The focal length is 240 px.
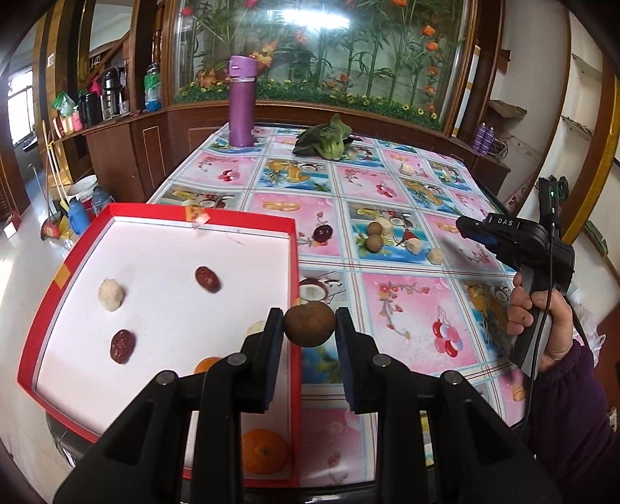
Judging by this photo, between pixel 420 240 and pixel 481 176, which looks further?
pixel 481 176

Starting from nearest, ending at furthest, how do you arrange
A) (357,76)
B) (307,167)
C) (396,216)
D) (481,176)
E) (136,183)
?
(396,216), (307,167), (357,76), (136,183), (481,176)

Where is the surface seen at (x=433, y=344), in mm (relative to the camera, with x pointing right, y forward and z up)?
(127, 205, -90)

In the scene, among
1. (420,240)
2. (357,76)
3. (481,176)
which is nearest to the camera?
(420,240)

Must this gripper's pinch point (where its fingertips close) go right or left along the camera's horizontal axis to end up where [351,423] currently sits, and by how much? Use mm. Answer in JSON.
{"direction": "right", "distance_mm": 34}

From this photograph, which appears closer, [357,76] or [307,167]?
[307,167]

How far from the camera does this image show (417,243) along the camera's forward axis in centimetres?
29.7

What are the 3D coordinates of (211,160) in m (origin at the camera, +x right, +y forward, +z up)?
(-0.195, 0.429, 0.193)

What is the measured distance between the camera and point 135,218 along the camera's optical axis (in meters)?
0.252

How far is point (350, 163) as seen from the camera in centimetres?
49.7

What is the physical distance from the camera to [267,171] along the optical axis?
418 mm

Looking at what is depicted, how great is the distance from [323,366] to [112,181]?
171.4cm

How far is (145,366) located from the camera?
0.143 meters

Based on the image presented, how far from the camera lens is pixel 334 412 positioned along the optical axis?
0.154 meters

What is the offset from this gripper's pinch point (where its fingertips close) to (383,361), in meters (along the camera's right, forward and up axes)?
(0.027, -0.056, -0.002)

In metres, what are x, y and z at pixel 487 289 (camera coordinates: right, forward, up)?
(0.261, 0.271, -0.049)

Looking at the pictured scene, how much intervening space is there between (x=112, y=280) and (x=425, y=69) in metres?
1.742

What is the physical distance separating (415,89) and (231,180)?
1.444 metres

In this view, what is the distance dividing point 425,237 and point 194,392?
35.8 centimetres

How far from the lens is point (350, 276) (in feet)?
0.854

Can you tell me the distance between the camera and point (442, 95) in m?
1.121

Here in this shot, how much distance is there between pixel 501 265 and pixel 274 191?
0.414 metres

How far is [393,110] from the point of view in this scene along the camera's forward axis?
120.9 centimetres

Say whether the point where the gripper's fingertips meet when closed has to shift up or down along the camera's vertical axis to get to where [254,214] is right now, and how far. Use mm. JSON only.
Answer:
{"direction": "up", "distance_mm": 82}

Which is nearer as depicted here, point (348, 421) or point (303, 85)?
point (348, 421)

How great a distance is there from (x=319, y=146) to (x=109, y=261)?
44.1 centimetres

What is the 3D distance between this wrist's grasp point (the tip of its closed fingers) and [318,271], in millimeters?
131
